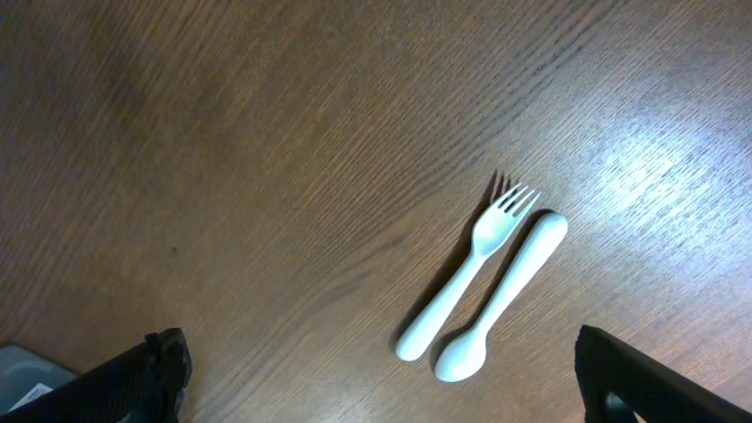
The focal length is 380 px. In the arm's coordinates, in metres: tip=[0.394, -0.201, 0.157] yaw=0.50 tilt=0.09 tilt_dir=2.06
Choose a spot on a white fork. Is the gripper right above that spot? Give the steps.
White fork: at (495, 227)
Where the gripper would land: (373, 181)
Gap right in the image ≈ 0.081 m
Gap up in the image ≈ -0.029 m
Image right, in the arm's axes = (cos(yaw), sin(yaw)) = (cos(0.50), sin(0.50)) = (0.878, 0.479)
Image up, in the arm's axes = (-sin(yaw), cos(yaw)) = (-0.479, 0.878)
Move = gap right · image right + gap up · image up = 0.081 · (0.878, 0.479) + (-0.029) · (-0.479, 0.878) = (0.085, 0.013) m
New position = tip + move = (0.394, -0.201) + (0.085, 0.013) = (0.479, -0.188) m
Distance to move = √(0.085² + 0.013²) = 0.086 m
Lined up (within 0.02 m)? 0.086 ≥ 0.02, so no
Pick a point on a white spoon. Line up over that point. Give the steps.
White spoon: at (463, 354)
Where the gripper would land: (373, 181)
Gap right in the image ≈ 0.069 m
Gap up in the image ≈ -0.133 m
Image right, in the arm's axes = (cos(yaw), sin(yaw)) = (cos(0.50), sin(0.50)) = (0.878, 0.479)
Image up, in the arm's axes = (-sin(yaw), cos(yaw)) = (-0.479, 0.878)
Move = gap right · image right + gap up · image up = 0.069 · (0.878, 0.479) + (-0.133) · (-0.479, 0.878) = (0.124, -0.084) m
New position = tip + move = (0.394, -0.201) + (0.124, -0.084) = (0.518, -0.285) m
Distance to move = √(0.124² + (-0.084)²) = 0.150 m
Already lined up (within 0.02 m)? 0.150 ≥ 0.02, so no
